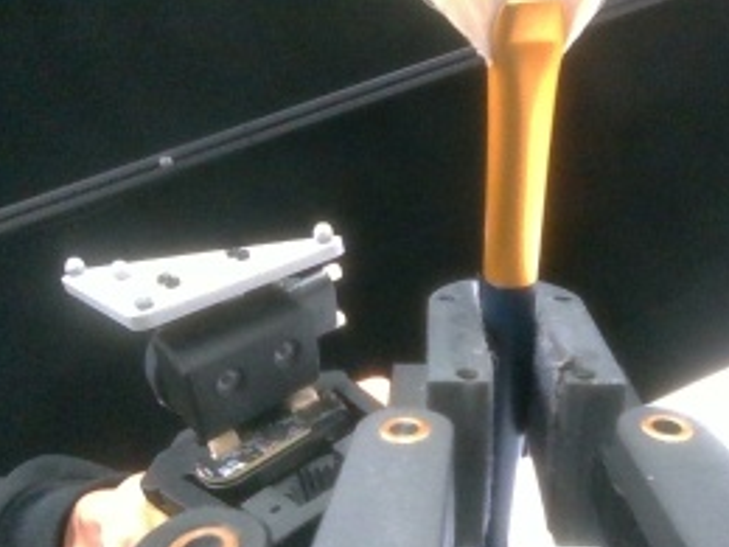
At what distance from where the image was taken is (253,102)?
1.092 m

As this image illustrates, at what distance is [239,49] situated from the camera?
1.075 meters

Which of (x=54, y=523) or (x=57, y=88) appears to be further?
(x=57, y=88)

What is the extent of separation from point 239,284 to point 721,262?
4.530ft

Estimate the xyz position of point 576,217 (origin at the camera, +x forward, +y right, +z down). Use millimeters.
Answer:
(1224, 439, -117)

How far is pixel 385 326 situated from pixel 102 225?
52.6 cm

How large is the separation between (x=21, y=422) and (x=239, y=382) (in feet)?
3.833

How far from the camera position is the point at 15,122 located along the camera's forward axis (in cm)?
106.6

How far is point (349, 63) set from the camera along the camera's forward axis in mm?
1098

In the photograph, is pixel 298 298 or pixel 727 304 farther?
pixel 727 304

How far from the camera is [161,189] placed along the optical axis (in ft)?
3.629

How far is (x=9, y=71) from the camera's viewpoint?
1052 millimetres

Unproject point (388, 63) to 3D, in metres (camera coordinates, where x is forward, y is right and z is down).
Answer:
(1.107, 0.046, -0.378)

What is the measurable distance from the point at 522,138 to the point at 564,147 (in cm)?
121.8

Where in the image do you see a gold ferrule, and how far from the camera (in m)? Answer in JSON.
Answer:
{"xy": [520, 164], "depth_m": 0.077}

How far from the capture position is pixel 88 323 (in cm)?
113.5

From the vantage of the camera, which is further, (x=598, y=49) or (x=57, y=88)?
(x=598, y=49)

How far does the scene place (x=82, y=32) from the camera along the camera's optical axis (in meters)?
1.053
